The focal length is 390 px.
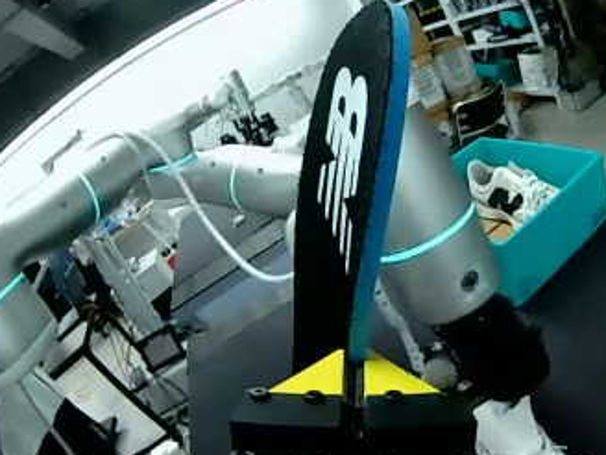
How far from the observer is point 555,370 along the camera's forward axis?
432mm

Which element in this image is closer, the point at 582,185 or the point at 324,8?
the point at 582,185

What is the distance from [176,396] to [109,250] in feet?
2.915

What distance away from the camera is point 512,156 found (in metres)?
0.793

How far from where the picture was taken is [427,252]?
290 mm

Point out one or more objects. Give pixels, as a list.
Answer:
- insole (342,178)

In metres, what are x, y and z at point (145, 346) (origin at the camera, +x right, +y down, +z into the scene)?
(-0.907, 0.671, 2.002)

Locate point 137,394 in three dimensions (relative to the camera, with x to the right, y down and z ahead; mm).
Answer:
(-969, 950, 1938)

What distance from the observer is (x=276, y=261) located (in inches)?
52.57

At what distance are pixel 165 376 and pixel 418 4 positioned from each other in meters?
4.688

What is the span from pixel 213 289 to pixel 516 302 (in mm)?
1065

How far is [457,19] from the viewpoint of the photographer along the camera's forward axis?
343.5cm

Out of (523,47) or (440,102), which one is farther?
(523,47)

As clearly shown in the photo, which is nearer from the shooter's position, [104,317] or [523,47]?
[104,317]

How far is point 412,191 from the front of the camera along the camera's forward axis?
0.941 feet

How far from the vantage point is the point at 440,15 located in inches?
152.05

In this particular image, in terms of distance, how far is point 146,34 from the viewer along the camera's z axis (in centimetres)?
406.1

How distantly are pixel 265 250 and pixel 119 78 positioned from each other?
3.975m
